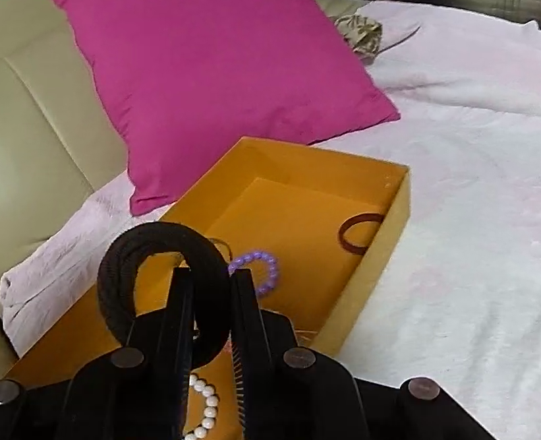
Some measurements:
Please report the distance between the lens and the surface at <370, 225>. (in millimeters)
It's 395 millimeters away.
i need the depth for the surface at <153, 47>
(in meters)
Roughly 0.457 meters.
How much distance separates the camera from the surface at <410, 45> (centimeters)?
Depth: 61.6 centimeters.
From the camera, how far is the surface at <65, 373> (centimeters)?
Somewhere near 32.4 centimeters.
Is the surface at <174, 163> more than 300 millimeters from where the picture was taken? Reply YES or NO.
YES
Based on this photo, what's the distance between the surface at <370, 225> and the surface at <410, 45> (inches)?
Estimated: 15.6 inches.
